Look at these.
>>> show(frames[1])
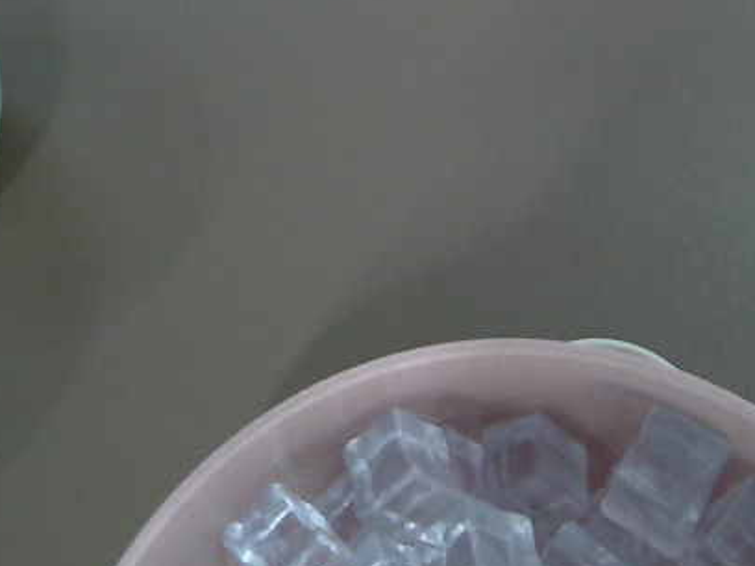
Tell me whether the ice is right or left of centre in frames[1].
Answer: right
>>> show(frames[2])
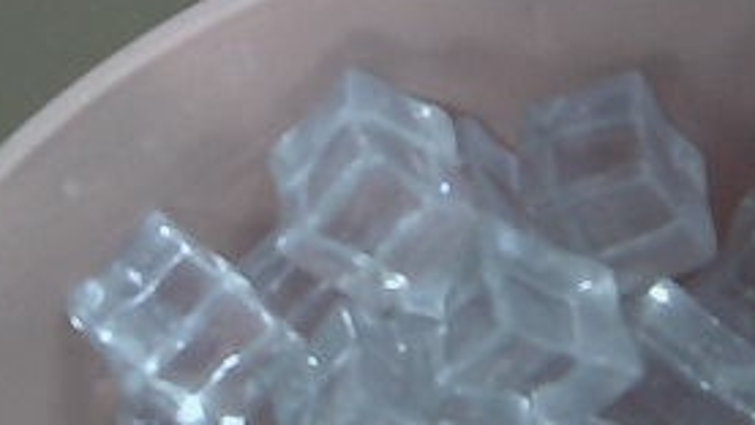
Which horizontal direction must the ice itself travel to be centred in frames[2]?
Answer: left
